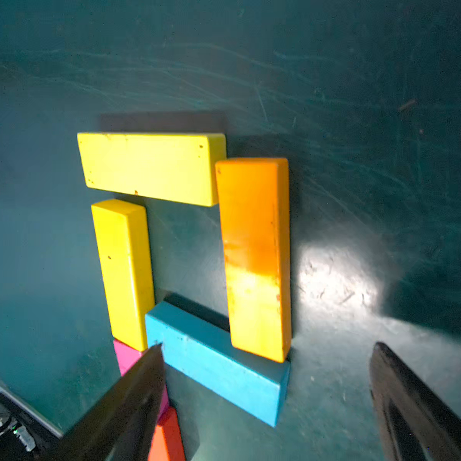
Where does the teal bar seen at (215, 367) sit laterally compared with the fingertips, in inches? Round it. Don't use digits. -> one inch to the left
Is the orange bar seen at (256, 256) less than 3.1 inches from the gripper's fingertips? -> yes
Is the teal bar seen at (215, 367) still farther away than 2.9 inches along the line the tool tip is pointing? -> no
